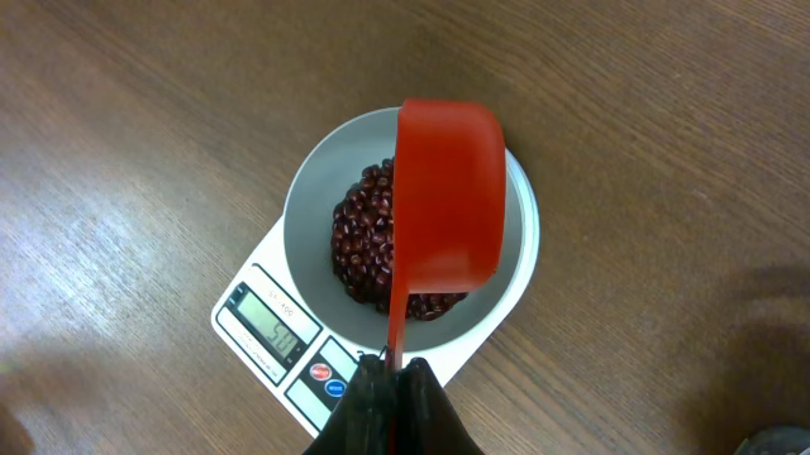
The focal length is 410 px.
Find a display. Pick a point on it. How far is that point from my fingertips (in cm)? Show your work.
Where the fingertips would meet: at (400, 377), depth: about 9.5 cm
Display: at (251, 309), depth: about 28.3 cm
Forward = object depth - fingertip depth = 28.3 - 9.5 = 18.8 cm
Right of the fingertips: about -10.4 cm
Down from the fingertips: about 2.2 cm
Straight-line distance = sqrt(forward^2 + right^2 + down^2) = sqrt(18.8^2 + (-10.4)^2 + 2.2^2) = 21.6 cm
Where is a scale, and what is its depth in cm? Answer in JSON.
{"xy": [299, 355], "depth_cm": 27.2}
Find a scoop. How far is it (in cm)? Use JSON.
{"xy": [451, 152], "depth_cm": 8.6}
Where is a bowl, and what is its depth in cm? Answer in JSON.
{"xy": [361, 143], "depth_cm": 22.4}
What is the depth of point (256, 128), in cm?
32.0
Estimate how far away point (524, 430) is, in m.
0.255
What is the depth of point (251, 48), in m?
0.328
